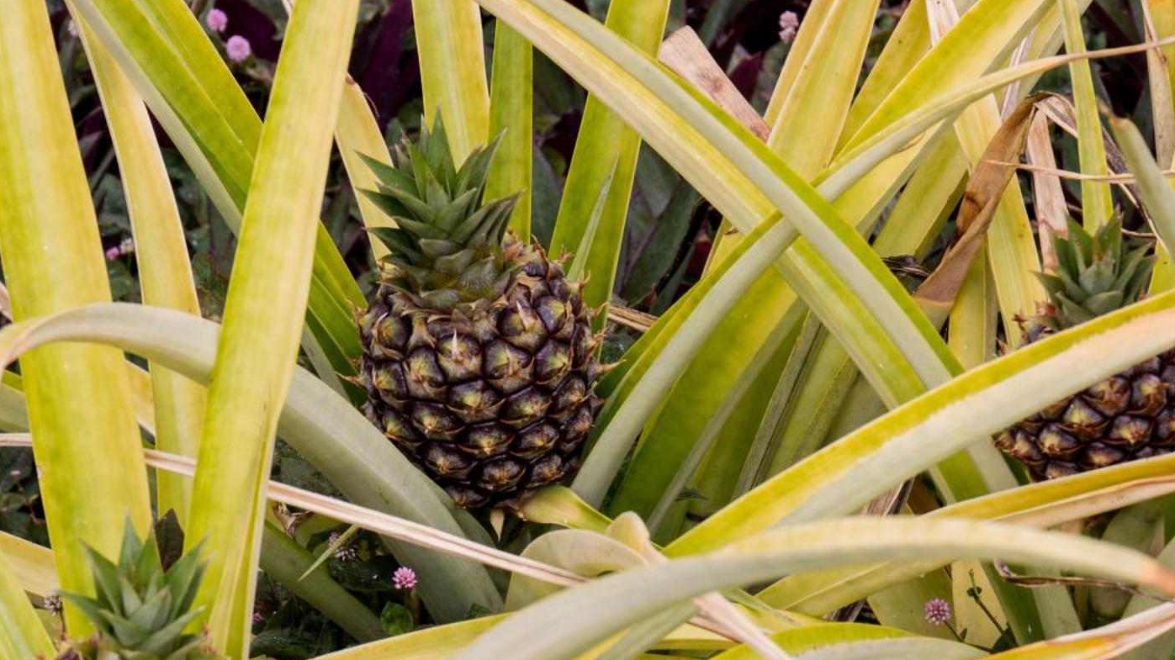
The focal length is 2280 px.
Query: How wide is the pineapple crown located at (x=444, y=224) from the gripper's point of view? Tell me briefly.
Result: The width of the pineapple crown located at (x=444, y=224) is 8.4 cm.
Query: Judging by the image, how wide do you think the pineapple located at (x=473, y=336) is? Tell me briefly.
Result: A gripper closing on the pineapple located at (x=473, y=336) needs an opening of about 11.2 cm.
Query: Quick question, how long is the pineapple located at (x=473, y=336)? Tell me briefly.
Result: Judging from the image, the pineapple located at (x=473, y=336) is about 17.9 cm long.
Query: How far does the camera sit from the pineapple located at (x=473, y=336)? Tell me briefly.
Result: In camera coordinates, the pineapple located at (x=473, y=336) has a depth of 107.9 cm.
